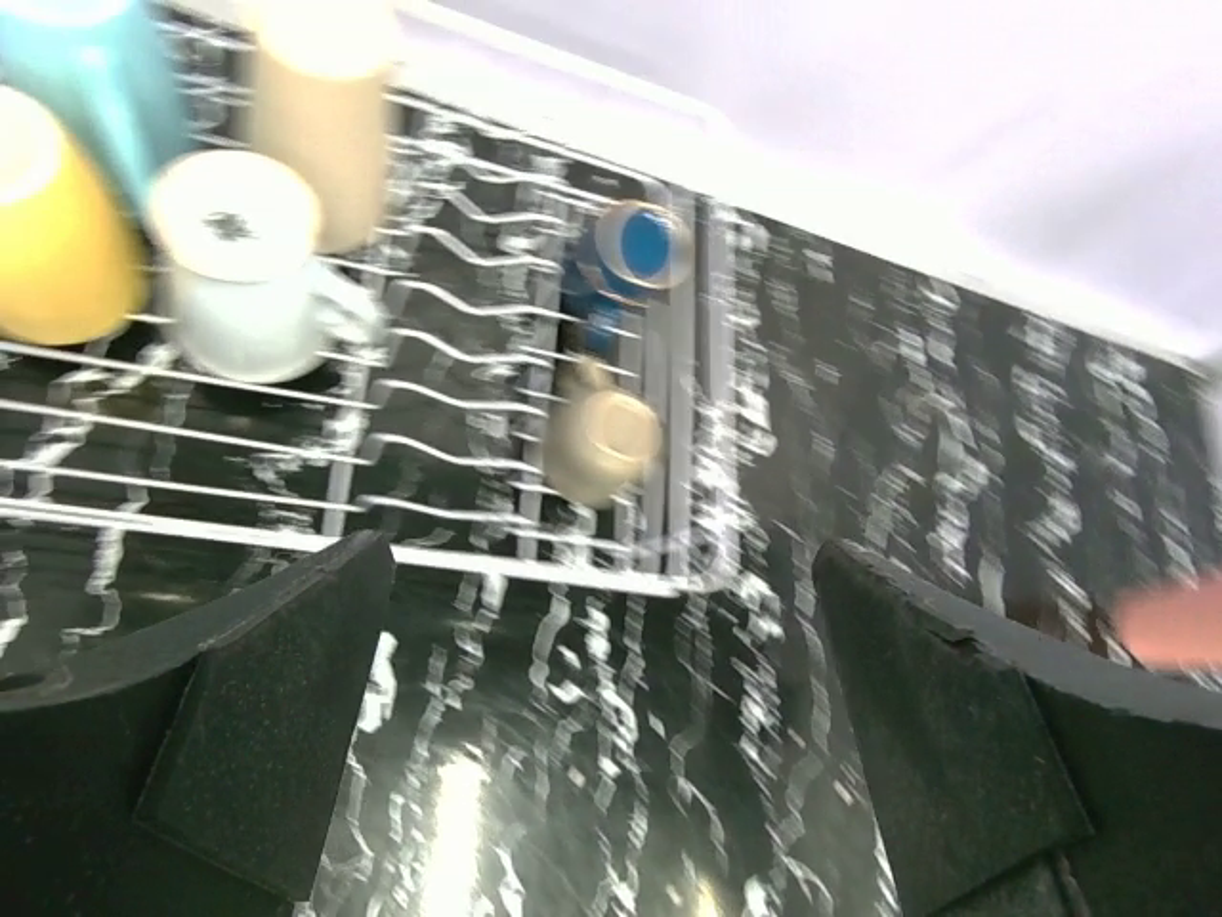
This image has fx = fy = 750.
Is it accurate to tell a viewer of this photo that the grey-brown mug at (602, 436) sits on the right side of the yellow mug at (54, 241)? yes
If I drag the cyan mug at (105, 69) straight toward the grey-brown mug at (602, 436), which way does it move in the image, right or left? right
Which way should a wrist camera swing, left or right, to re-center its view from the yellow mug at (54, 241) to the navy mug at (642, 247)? right
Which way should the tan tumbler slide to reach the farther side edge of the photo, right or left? right
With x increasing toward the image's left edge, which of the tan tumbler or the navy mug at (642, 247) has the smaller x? the navy mug
